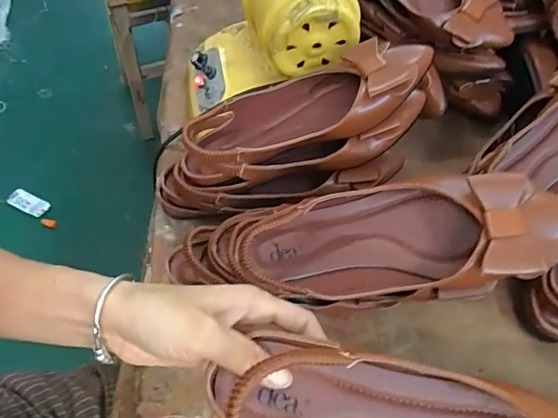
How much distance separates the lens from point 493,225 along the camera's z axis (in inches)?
12.82

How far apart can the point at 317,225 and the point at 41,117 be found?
1.546m

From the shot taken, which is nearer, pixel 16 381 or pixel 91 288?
pixel 91 288

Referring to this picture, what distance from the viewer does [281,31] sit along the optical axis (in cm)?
43.8

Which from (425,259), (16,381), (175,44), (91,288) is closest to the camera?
(91,288)

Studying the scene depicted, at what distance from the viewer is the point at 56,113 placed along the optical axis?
1.588 m

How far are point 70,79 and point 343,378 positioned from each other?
1.731 m

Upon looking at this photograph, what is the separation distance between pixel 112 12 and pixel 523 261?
1.134 m

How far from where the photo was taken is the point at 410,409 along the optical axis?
0.860 ft

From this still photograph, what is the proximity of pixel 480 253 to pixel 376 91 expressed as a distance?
0.541 ft

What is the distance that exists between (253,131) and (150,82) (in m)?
0.984

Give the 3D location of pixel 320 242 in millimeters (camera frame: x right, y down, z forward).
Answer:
(36, 29, 395)

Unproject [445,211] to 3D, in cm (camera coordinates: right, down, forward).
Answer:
(13.2, 0.2, 37.0)

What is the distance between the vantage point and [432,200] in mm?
374

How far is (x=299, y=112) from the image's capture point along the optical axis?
1.540ft

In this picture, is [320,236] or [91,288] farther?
[320,236]

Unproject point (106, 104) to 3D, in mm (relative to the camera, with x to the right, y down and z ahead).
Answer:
(-627, -381, 1588)

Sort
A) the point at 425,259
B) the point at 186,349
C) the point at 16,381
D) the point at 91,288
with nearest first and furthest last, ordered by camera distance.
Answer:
1. the point at 186,349
2. the point at 91,288
3. the point at 425,259
4. the point at 16,381

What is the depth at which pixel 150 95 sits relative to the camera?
1369mm

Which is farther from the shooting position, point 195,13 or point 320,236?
point 195,13

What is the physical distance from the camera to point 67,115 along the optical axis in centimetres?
158.5

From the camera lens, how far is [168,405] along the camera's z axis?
40.3 cm

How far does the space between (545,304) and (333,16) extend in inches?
13.75
